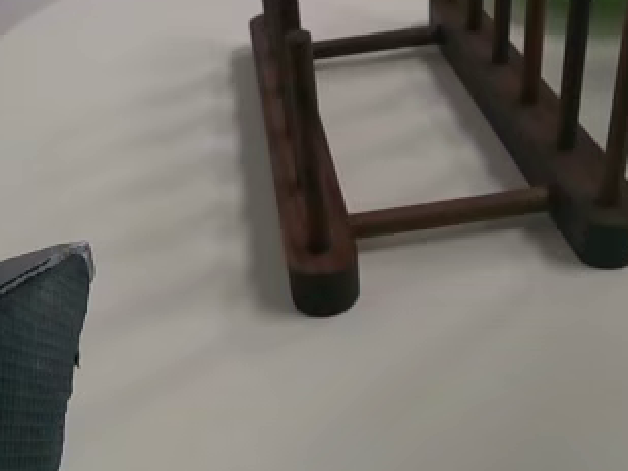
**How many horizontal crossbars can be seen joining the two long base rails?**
Two crossbars

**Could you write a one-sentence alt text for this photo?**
A dark brown wooden rack with upright pegs stands on a pale surface, with a dark textured gripper finger at the left edge.

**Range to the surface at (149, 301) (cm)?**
29.2 cm.

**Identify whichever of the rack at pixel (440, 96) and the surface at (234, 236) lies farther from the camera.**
The rack at pixel (440, 96).

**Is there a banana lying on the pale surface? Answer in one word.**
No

